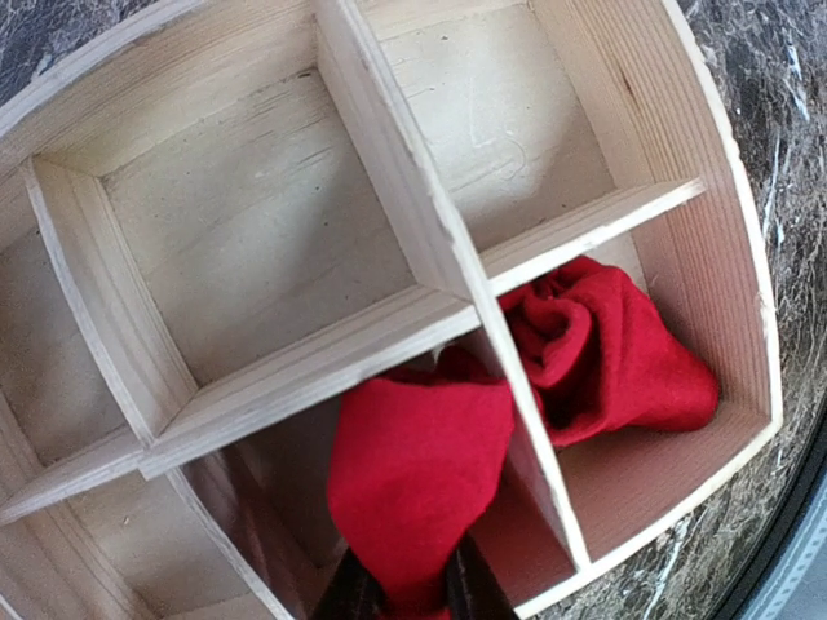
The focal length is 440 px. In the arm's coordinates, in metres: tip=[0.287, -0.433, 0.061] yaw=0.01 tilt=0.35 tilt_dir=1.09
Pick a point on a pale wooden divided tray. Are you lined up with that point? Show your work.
Pale wooden divided tray: at (265, 200)
Spot straight below the gripper: (412, 543)
Offset right in the picture: about -0.032 m
Offset up in the picture: about 0.079 m
Picture right, in the arm's axes = (cos(yaw), sin(yaw)) = (cos(0.01), sin(0.01)) = (1.000, 0.010)
Picture up, in the arm's axes = (-sin(yaw), cos(yaw)) = (-0.010, 1.000)
Move = offset right * picture right + offset up * picture up = -0.032 * (1.000, 0.010) + 0.079 * (-0.010, 1.000) = (-0.033, 0.079) m
Target = tip + move = (0.287, -0.433) + (-0.033, 0.079) = (0.254, -0.354) m
Length of the move = sqrt((-0.033)^2 + 0.079^2) = 0.086 m
Lined up (within 0.02 m)? 0.086 >= 0.02, so no
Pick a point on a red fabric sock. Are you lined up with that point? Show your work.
Red fabric sock: at (420, 446)
Spot straight below the gripper: (412, 543)
Offset right in the picture: about -0.001 m
Offset up in the picture: about 0.031 m
Picture right, in the arm's axes = (cos(yaw), sin(yaw)) = (cos(0.01), sin(0.01)) = (1.000, 0.010)
Picture up, in the arm's axes = (-sin(yaw), cos(yaw)) = (-0.010, 1.000)
Move = offset right * picture right + offset up * picture up = -0.001 * (1.000, 0.010) + 0.031 * (-0.010, 1.000) = (-0.001, 0.031) m
Target = tip + move = (0.287, -0.433) + (-0.001, 0.031) = (0.286, -0.402) m
Length of the move = sqrt((-0.001)^2 + 0.031^2) = 0.031 m
Lined up (within 0.02 m)? 0.031 >= 0.02, so no
